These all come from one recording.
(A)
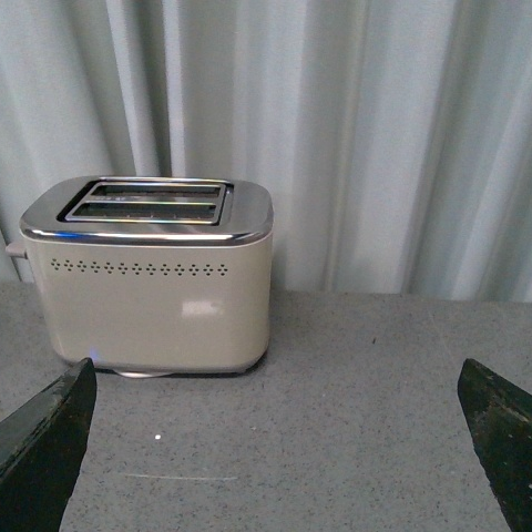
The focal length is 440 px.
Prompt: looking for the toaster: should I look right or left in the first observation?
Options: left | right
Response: left

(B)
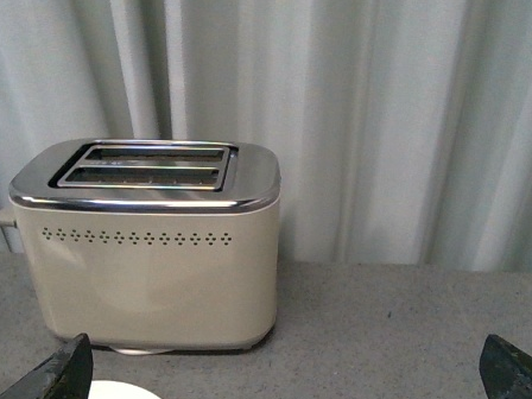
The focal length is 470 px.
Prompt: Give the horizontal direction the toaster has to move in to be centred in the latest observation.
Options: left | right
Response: right

